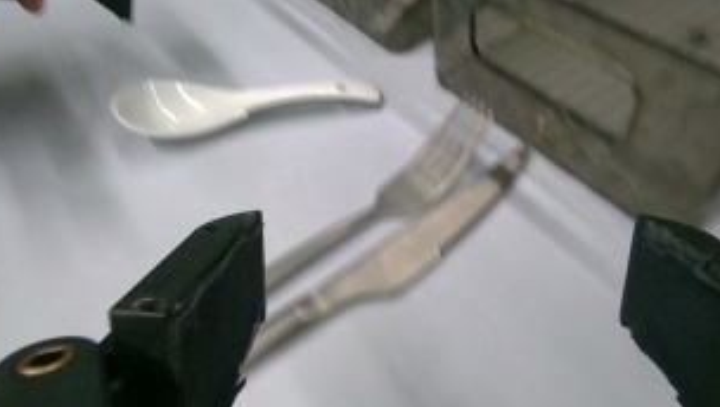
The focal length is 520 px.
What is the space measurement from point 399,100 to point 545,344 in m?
0.147

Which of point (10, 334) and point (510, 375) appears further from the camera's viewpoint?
point (10, 334)

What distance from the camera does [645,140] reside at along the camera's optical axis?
17.5 centimetres

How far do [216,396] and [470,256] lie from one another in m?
0.140

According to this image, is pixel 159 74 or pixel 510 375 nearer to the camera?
pixel 510 375

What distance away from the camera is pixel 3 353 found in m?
0.208

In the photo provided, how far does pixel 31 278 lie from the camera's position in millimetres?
232

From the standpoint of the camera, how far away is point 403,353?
18.0cm

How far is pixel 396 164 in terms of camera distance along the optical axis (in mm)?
239

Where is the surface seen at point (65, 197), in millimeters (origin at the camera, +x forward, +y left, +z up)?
(262, 145, 3)

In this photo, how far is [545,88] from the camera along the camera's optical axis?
0.257 m

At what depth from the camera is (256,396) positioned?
179mm

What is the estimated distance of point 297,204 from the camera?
0.234 m

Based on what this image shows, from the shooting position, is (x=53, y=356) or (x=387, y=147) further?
(x=387, y=147)

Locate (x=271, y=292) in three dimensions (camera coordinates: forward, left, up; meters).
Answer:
(0.206, 0.035, -0.035)

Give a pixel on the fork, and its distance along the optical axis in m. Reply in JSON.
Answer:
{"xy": [413, 188], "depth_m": 0.227}

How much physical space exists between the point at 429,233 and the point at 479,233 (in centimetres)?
2.0

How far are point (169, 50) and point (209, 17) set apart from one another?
4.0cm
